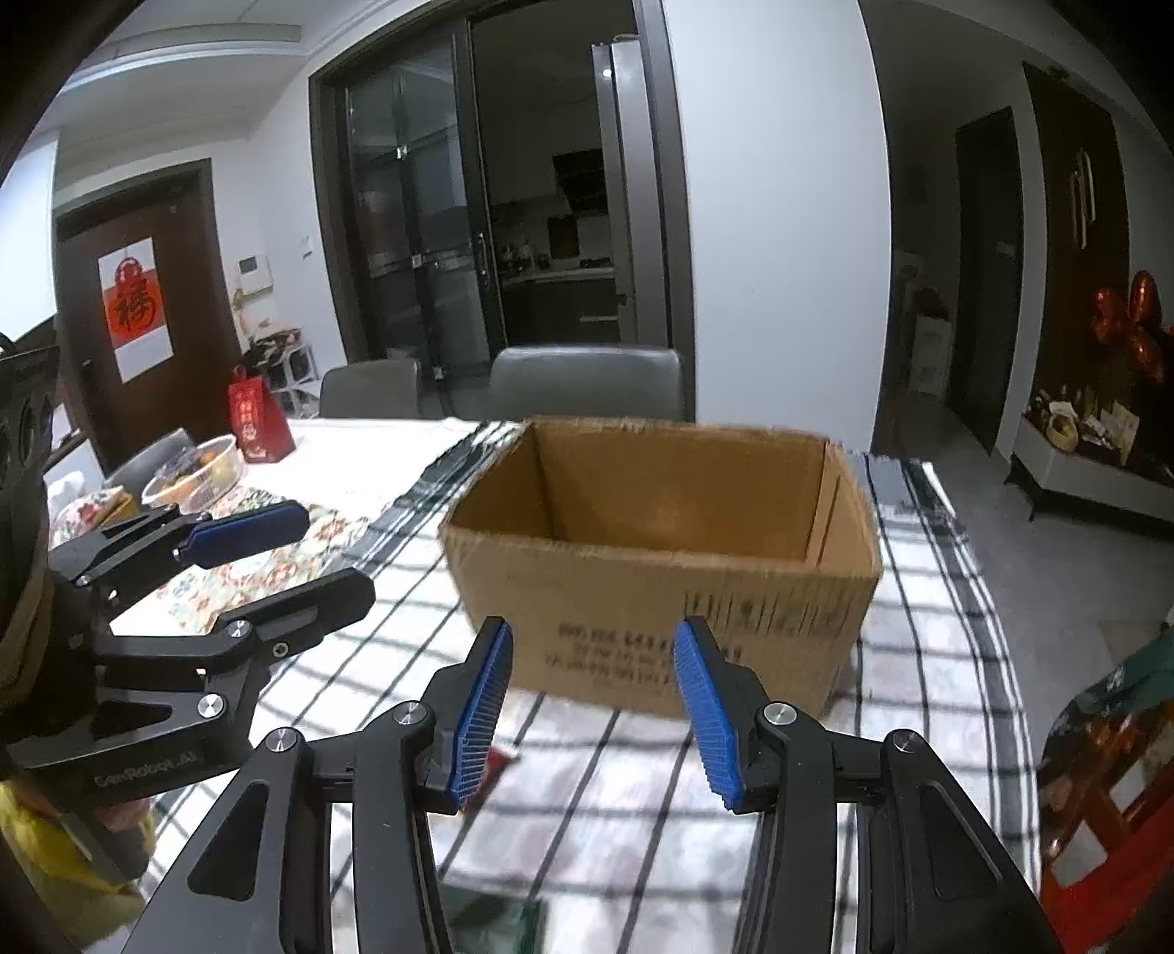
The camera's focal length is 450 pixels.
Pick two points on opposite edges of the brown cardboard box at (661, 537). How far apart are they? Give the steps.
Actual size ≈ 20.4 cm
Opposite edges: (649, 712), (669, 424)
Size in pixels = √((669 - 649)² + (712 - 424)²) = 289 px
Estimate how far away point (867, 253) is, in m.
0.96
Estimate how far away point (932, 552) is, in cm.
38.5
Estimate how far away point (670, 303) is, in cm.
128.6
